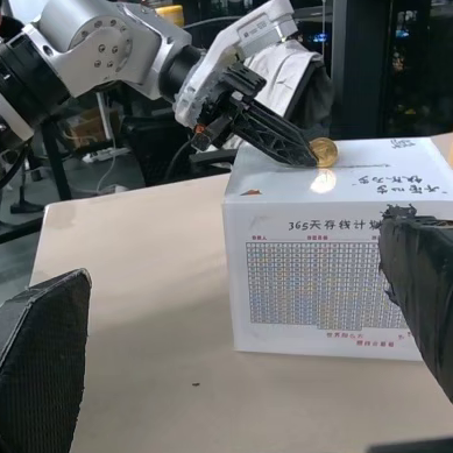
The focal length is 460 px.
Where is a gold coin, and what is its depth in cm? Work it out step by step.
Location: (323, 147)
Edge pixels: (323, 137), (323, 167)
Span in the image = 167 − 137 = 30 px
True span ≈ 2.4 cm
Distance = focal length × true span ÷ span in the image = 460 × 2.4 ÷ 30 = 36.8 cm
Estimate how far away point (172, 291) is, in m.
0.46
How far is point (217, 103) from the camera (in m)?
0.35
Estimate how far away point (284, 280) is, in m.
0.35
